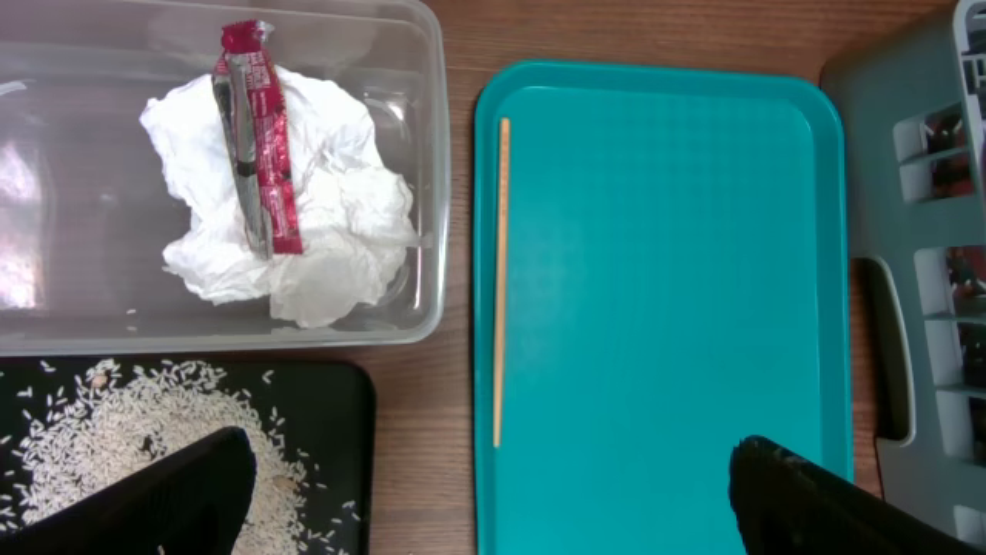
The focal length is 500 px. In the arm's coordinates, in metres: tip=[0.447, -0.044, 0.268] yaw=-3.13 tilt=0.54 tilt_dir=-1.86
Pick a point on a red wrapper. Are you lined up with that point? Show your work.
Red wrapper: pixel (244, 59)
Going straight down, the gripper lands at: (427, 345)
Offset right in the image ≈ -0.098 m
Offset up in the image ≈ 0.151 m
Image right, in the arm's axes = (cos(yaw), sin(yaw)) = (cos(-3.13), sin(-3.13)) = (-1.000, -0.012)
Image up, in the arm's axes = (-sin(yaw), cos(yaw)) = (0.012, -1.000)
Move = offset right × image right + offset up × image up = -0.098 × (-1.000, -0.012) + 0.151 × (0.012, -1.000) = (0.100, -0.150) m
Goal = tip + move = (0.447, -0.044) + (0.100, -0.150) = (0.547, -0.194) m
Length of the move = √(0.100² + (-0.150)²) = 0.180 m
Lined up (within 0.02 m)? 0.180 ≥ 0.02, so no
